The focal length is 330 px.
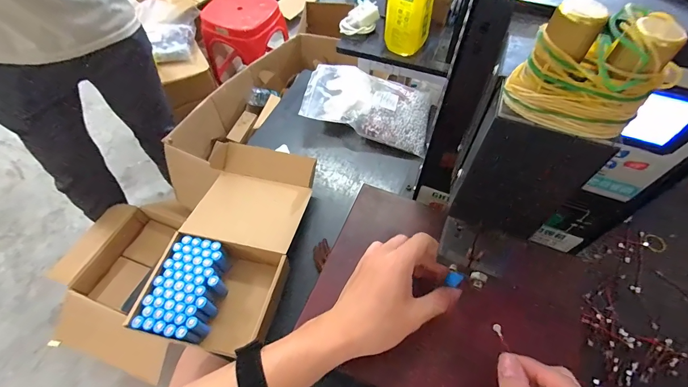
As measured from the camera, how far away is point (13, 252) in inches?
50.83

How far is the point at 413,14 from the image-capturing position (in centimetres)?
65.0

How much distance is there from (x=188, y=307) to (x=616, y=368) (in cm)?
56.3

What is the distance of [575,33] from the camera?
0.485 ft

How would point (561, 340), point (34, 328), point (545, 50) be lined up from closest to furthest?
1. point (545, 50)
2. point (561, 340)
3. point (34, 328)

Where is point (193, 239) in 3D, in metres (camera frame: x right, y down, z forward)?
(-0.215, 0.065, 0.486)

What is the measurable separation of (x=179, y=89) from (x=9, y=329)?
980 mm

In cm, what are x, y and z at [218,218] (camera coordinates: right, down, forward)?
(-19.1, 3.8, 51.8)

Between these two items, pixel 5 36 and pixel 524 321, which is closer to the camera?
pixel 524 321

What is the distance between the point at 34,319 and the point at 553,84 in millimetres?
1597

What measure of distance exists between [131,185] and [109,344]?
1.955 ft

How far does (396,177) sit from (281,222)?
0.746ft

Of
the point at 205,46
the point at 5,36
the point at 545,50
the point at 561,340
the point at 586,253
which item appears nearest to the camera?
the point at 545,50

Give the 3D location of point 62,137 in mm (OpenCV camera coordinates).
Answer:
(-751, -151, 916)

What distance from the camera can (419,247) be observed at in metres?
0.32

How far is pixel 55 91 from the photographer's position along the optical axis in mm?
818

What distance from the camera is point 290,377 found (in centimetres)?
27.6

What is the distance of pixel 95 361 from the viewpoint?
1.24 m

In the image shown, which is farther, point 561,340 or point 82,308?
point 82,308

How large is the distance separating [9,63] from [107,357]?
1028 millimetres

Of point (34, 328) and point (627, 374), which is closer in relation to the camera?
point (627, 374)

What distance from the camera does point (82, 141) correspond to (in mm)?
968

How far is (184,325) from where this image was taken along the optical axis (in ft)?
1.39
